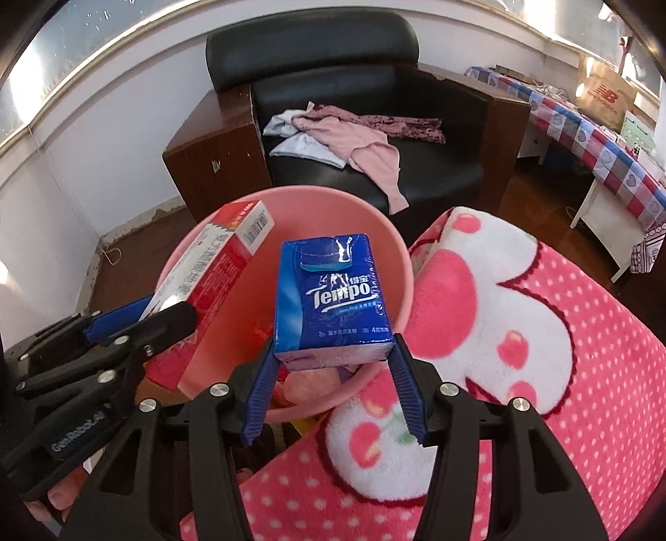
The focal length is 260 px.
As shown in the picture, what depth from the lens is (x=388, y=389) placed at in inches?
6.15

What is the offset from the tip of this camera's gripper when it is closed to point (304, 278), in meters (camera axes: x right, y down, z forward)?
(-0.016, -0.035, 0.001)

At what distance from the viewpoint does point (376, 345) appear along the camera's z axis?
107 mm

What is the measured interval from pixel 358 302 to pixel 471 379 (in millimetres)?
118

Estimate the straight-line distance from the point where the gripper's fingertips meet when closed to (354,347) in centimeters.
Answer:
2.4

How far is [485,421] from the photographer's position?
0.063 m

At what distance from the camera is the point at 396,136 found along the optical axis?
2.024ft

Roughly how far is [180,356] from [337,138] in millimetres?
612

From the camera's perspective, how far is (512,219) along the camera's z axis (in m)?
0.931

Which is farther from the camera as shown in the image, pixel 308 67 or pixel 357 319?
pixel 308 67

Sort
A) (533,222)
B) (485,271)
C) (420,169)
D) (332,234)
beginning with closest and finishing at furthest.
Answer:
(485,271) → (332,234) → (420,169) → (533,222)

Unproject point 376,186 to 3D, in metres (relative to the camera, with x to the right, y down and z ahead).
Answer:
(0.092, -0.191, 0.533)

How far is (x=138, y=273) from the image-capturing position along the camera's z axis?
0.955 meters

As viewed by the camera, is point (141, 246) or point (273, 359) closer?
point (273, 359)

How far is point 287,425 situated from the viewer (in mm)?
546

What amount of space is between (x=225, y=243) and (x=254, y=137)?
331 millimetres

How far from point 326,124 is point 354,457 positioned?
0.726 meters

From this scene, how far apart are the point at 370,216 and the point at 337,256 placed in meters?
0.103

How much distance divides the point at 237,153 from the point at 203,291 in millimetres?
360

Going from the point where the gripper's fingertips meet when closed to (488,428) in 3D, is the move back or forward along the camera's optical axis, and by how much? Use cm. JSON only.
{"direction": "back", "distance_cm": 6.8}

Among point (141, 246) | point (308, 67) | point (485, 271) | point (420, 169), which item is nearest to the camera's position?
point (485, 271)

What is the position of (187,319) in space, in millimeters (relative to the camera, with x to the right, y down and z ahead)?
(-78, 24, 119)

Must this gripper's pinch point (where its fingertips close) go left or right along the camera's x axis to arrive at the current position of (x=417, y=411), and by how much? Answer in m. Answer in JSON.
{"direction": "right", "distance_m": 0.026}

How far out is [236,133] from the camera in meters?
0.370

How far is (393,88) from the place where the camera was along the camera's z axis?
0.748 m

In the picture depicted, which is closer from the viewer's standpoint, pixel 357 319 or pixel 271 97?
pixel 357 319

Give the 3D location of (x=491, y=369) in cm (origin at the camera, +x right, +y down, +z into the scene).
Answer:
(12.0, 7.3, 16.0)
